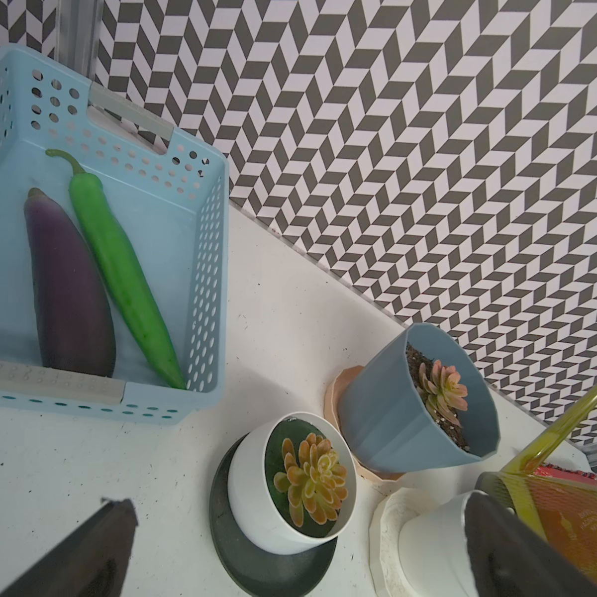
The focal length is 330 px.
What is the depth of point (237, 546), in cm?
27.9
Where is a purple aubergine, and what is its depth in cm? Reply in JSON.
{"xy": [72, 309], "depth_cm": 27.2}
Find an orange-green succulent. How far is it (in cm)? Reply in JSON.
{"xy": [311, 481], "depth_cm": 26.4}
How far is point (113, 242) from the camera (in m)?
0.335
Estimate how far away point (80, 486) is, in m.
0.251
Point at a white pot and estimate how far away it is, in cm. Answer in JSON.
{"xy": [274, 536], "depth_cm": 24.9}
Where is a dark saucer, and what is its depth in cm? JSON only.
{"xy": [264, 573], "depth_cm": 28.0}
